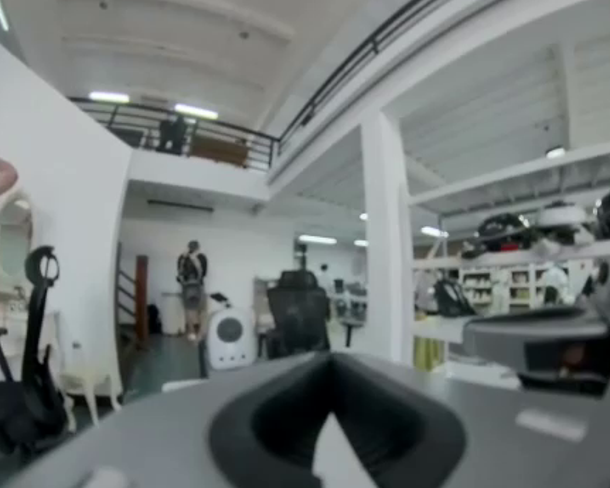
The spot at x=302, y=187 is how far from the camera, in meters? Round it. Roughly 3.19 m
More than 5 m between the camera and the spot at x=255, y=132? No
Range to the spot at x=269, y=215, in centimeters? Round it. Roughly 478 cm
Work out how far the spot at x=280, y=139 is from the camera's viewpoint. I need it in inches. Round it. Roughly 148 in
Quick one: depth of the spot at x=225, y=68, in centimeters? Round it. Roughly 422 cm
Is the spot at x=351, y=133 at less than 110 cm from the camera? No
